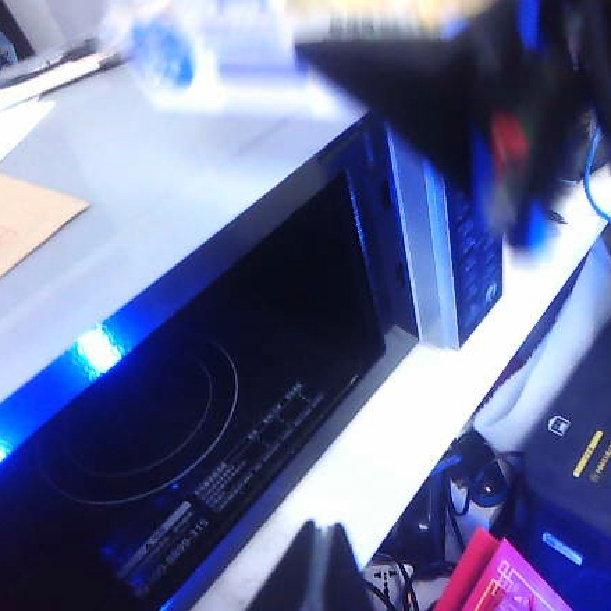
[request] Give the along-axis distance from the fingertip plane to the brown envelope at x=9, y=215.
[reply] 24.4 cm
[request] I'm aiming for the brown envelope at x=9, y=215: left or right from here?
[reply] left
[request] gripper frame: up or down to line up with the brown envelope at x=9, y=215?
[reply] down
